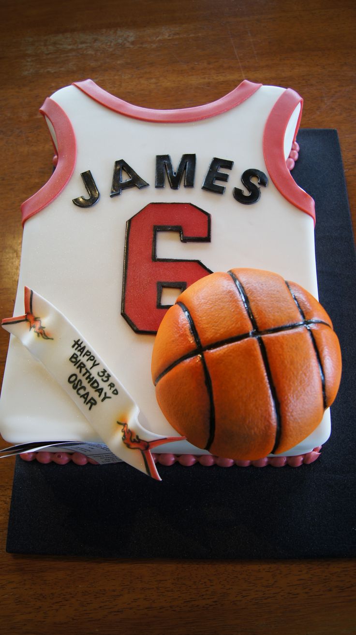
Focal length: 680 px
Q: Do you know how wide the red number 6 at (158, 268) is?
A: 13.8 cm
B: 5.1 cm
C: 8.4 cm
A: C
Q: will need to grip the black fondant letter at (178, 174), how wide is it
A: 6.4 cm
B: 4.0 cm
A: B
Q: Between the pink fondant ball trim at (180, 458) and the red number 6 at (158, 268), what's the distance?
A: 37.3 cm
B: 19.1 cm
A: B
